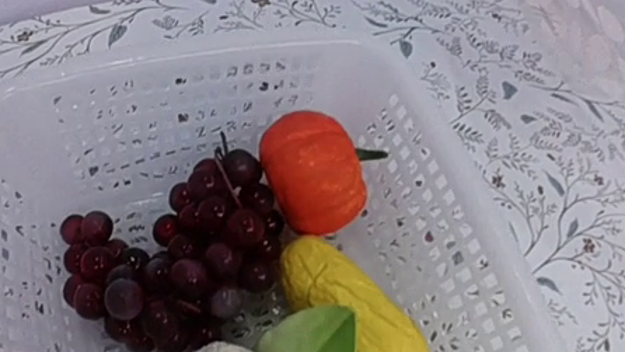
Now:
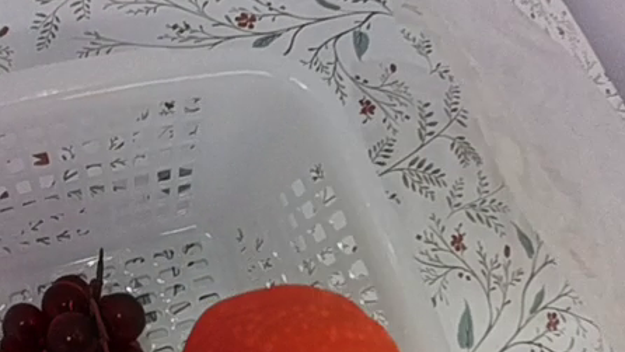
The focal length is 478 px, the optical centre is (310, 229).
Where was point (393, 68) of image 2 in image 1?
[432, 64]
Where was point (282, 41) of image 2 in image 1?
hidden
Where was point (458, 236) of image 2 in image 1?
[498, 177]
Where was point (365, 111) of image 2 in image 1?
hidden
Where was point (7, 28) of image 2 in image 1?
[143, 45]
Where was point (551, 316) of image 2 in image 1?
[587, 241]
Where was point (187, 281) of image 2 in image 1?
hidden
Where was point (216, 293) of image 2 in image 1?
hidden
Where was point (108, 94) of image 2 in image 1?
[249, 47]
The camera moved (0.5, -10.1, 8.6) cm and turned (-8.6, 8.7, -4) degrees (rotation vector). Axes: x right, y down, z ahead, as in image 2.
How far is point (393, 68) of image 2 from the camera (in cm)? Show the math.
Same point in image 1: (432, 64)
Lens distortion: too large to triangulate
Depth by eye ~ 35.1 cm
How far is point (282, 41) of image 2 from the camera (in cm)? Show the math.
Same point in image 1: hidden, so can't triangulate
Depth by eye ~ 32.1 cm
